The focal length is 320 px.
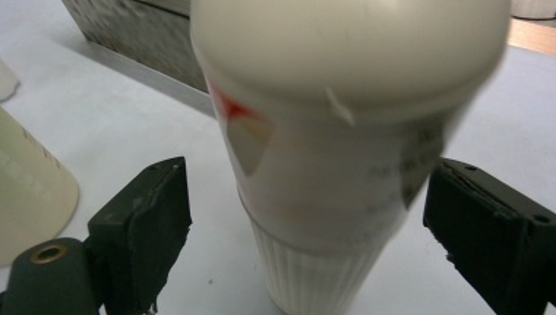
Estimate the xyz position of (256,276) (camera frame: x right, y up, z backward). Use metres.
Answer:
(-0.013, -0.072, -0.192)

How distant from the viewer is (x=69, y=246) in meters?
0.062

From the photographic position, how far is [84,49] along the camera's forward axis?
34.4 cm

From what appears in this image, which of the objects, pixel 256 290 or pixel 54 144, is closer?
pixel 256 290

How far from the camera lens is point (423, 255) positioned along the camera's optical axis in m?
0.194

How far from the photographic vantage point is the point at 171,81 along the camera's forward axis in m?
0.302

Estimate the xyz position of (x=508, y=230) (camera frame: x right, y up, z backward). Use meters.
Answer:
(0.049, -0.015, -0.067)

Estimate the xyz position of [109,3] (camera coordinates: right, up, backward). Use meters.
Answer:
(-0.143, 0.131, -0.268)

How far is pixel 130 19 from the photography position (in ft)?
0.878

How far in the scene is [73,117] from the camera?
281 millimetres

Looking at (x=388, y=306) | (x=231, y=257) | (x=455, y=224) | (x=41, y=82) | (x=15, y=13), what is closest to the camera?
(x=455, y=224)

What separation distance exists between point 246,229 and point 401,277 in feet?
0.325

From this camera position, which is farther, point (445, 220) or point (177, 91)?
point (177, 91)

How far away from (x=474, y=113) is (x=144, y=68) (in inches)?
12.01

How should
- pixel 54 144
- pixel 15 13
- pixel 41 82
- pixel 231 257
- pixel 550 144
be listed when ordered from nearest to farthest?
pixel 231 257 → pixel 550 144 → pixel 54 144 → pixel 41 82 → pixel 15 13

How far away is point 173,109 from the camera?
0.919 feet

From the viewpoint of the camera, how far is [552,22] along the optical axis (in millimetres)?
1308

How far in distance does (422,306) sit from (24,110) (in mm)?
358

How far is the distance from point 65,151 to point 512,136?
35.5 cm

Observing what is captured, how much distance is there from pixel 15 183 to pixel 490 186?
0.222m

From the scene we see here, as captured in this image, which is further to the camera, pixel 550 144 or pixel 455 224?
pixel 550 144

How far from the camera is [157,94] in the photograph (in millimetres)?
293

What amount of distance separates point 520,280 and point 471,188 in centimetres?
2.2
